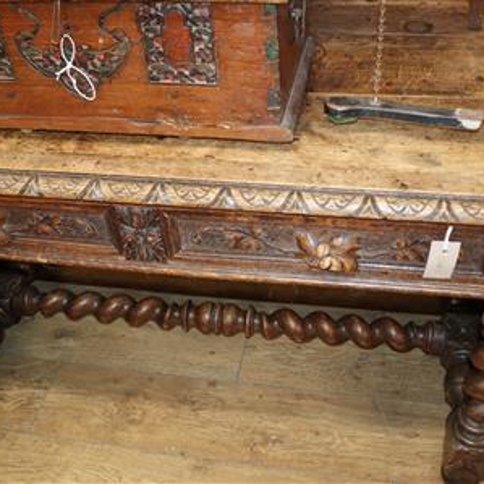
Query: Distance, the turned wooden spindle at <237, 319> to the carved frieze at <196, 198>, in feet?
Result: 2.1 ft
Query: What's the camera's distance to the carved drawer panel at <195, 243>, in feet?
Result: 5.7 ft
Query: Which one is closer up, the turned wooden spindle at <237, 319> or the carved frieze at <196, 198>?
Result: The carved frieze
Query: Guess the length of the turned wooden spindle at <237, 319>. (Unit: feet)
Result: 2.9 ft
